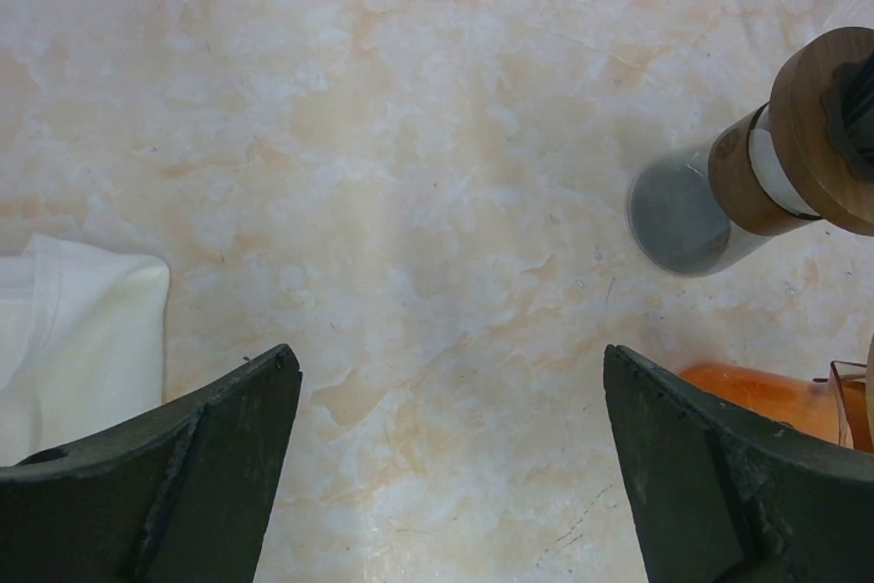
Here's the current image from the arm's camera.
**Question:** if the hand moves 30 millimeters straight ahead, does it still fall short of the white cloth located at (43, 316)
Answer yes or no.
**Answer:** Yes

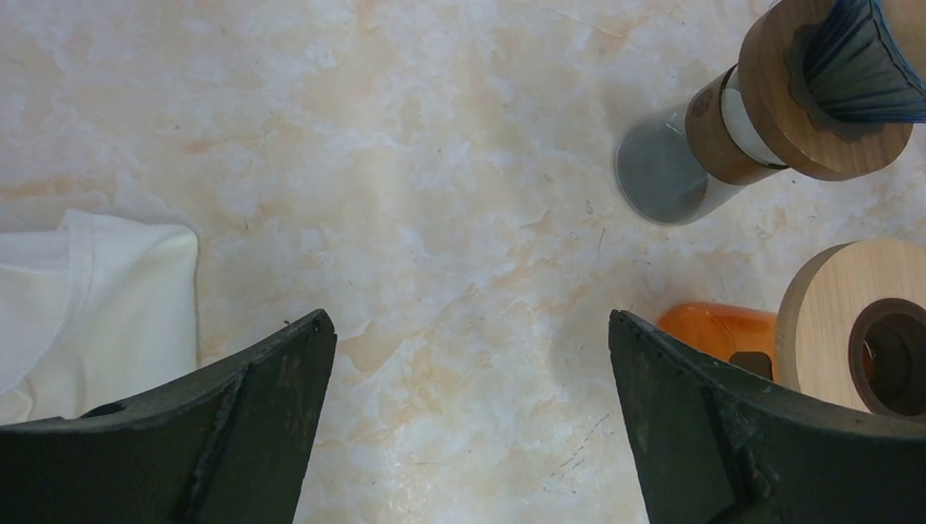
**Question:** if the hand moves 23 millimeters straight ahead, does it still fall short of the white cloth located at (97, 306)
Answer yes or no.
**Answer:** Yes

